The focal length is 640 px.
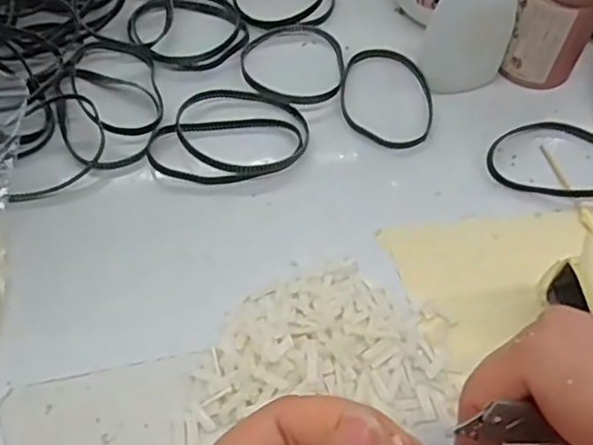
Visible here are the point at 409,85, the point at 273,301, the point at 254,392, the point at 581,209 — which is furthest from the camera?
the point at 409,85

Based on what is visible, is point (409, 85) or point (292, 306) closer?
point (292, 306)

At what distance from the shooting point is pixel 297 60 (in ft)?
1.127

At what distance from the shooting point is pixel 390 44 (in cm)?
35.5

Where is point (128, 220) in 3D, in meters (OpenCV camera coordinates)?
(-0.075, -0.001, 0.283)

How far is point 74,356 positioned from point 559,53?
272mm

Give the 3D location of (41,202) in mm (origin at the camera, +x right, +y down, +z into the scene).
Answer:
(-113, -9, 283)

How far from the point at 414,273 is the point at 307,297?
50 mm

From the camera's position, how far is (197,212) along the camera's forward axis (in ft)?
0.941

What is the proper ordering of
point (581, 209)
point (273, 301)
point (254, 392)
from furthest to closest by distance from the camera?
point (581, 209), point (273, 301), point (254, 392)

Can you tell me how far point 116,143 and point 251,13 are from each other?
119mm

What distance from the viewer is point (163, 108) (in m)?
0.313

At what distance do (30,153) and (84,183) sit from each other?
0.106ft

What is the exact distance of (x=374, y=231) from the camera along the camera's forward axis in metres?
0.289

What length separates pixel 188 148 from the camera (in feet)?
0.976

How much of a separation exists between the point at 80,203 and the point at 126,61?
9.4cm

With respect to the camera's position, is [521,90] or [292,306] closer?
[292,306]

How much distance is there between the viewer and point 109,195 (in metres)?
0.290

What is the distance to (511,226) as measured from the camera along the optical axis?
0.961ft

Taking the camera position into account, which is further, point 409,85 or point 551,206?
point 409,85

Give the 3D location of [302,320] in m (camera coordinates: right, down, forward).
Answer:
(0.002, 0.038, 0.250)

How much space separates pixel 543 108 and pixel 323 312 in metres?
0.178

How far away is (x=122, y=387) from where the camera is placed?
0.796 feet
